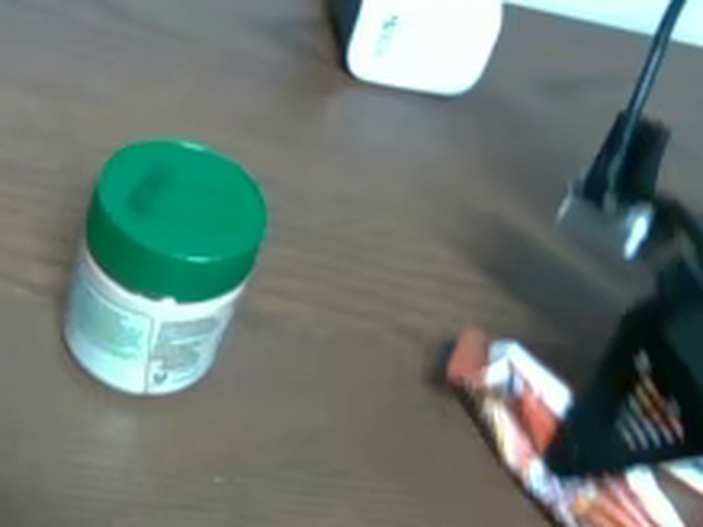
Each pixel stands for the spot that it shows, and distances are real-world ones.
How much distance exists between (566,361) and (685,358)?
5.35 inches

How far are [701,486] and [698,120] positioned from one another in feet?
1.04

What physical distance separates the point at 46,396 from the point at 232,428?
0.250ft

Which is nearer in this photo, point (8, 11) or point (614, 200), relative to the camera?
point (614, 200)

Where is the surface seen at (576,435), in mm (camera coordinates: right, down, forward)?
(89, 70, 438)

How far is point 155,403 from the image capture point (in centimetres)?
41.7

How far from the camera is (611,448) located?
1.396 feet

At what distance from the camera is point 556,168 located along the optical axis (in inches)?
25.10

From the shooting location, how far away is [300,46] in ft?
2.07

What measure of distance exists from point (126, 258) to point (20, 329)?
8.3 cm

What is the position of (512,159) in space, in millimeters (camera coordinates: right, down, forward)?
(91, -61, 630)

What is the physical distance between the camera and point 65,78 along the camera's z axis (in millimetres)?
534

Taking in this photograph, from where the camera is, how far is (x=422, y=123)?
0.62 metres

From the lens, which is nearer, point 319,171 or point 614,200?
point 614,200

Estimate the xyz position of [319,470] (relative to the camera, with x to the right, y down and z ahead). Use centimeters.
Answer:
(-1.5, 8.4, 42.5)

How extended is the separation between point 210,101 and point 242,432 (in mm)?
213

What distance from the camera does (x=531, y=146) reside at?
2.115ft

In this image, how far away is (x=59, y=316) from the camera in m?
0.43

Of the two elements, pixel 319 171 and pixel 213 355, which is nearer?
pixel 213 355

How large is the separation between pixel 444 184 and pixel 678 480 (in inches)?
7.72

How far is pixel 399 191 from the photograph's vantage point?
1.867 ft
